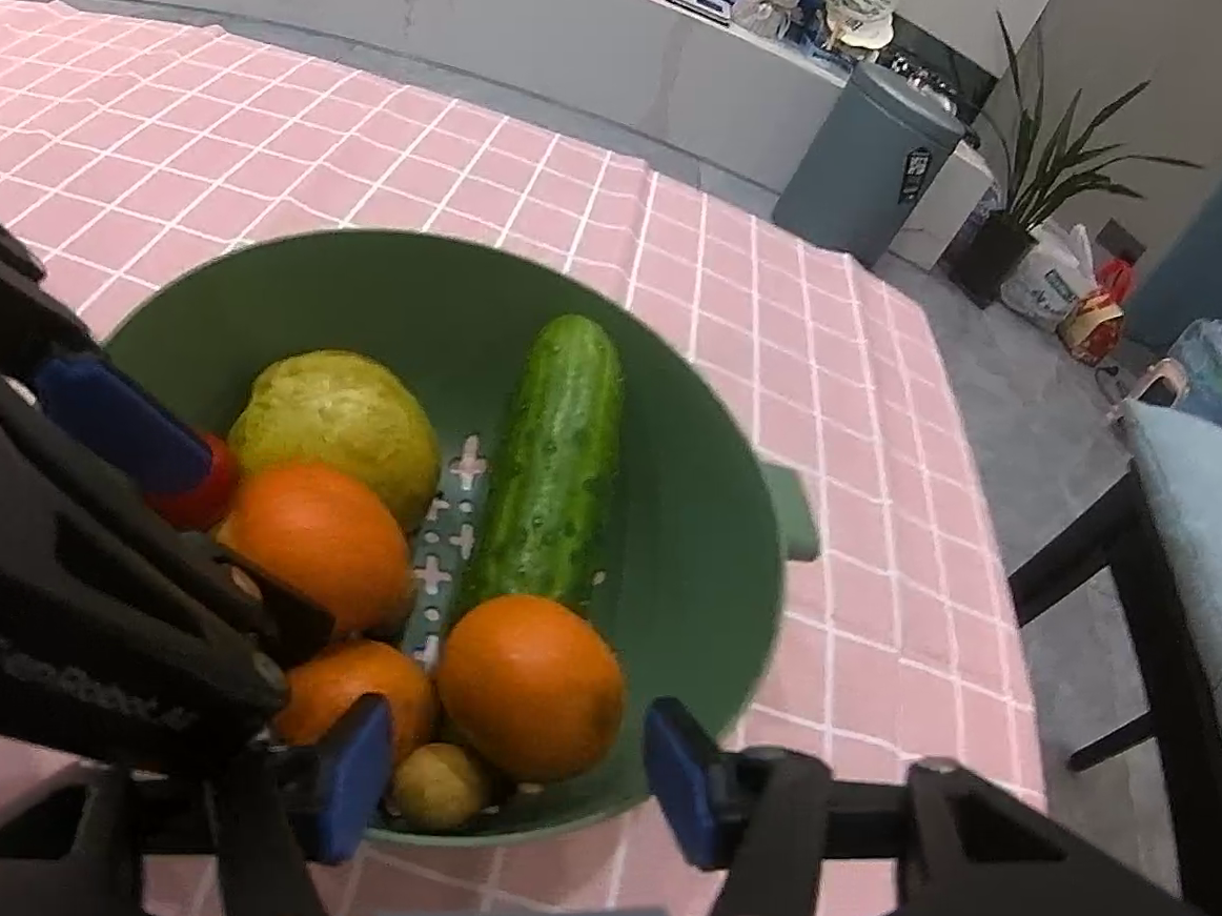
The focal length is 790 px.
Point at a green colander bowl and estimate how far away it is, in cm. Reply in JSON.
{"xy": [698, 472], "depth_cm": 25.0}
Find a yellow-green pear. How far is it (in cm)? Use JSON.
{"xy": [337, 424], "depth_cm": 22.3}
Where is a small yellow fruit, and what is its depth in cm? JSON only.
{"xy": [440, 786], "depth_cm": 18.6}
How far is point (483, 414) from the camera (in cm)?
29.5
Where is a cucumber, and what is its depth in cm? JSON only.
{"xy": [556, 461], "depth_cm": 23.0}
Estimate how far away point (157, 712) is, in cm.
8.3
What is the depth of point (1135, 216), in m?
1.60
